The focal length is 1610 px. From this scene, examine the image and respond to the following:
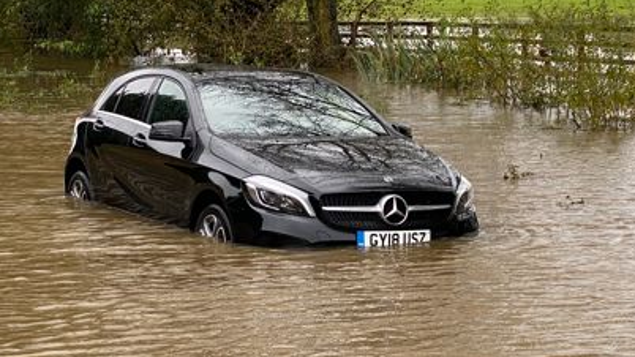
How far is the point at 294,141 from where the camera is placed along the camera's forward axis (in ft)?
41.2

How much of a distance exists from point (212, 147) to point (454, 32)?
2303cm

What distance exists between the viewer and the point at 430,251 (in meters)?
12.0

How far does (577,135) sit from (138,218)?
10149 mm

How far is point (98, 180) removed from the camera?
14422 mm

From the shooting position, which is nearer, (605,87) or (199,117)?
(199,117)

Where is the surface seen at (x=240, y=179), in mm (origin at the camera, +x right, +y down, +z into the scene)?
(-566, 6, 11927)

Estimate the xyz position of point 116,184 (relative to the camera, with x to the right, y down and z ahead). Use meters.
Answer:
(-1.75, 0.05, 14.04)

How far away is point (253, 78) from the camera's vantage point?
13709 mm

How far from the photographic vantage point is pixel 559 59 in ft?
80.8

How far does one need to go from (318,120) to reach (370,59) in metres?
20.9

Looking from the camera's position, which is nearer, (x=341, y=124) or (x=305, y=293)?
(x=305, y=293)

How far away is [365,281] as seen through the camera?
10.8 m

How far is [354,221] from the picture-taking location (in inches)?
466

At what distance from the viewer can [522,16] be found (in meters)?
66.5

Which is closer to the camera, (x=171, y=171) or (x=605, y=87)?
(x=171, y=171)

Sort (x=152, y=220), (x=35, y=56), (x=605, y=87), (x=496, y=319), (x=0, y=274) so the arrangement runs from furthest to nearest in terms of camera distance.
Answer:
(x=35, y=56) > (x=605, y=87) > (x=152, y=220) > (x=0, y=274) > (x=496, y=319)

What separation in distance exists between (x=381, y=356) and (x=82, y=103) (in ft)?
66.4

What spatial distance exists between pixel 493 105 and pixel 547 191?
458 inches

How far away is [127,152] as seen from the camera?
13.7 metres

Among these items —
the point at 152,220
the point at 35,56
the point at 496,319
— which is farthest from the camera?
the point at 35,56

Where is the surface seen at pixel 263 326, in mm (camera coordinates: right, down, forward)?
(-314, 849, 9318)

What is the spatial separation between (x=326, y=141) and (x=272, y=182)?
3.41ft
